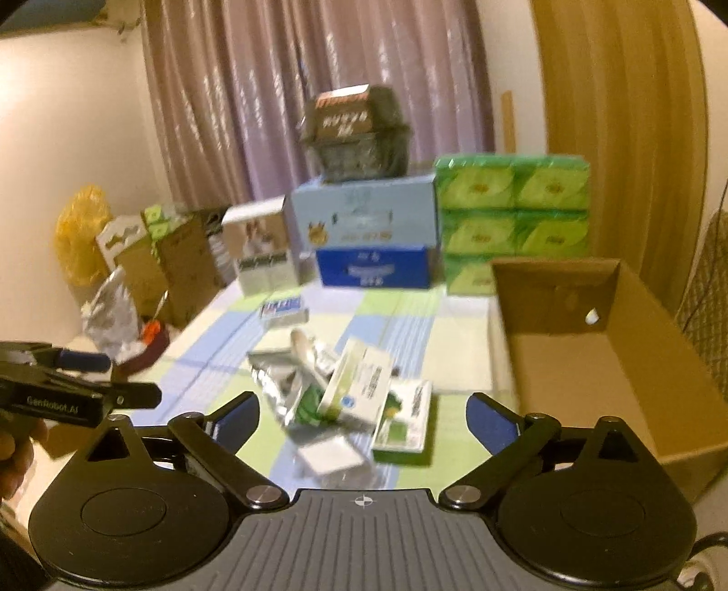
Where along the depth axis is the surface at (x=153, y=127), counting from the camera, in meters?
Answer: 1.583
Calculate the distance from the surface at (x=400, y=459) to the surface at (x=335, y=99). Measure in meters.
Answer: 0.571
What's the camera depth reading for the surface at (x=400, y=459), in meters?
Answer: 0.348
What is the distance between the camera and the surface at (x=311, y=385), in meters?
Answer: 0.430
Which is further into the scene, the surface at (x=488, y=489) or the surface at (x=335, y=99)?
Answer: surface at (x=335, y=99)
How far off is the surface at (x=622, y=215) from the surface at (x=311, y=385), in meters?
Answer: 0.811
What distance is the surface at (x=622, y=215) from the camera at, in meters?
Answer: 0.634
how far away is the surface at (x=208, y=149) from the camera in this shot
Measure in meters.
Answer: 1.627
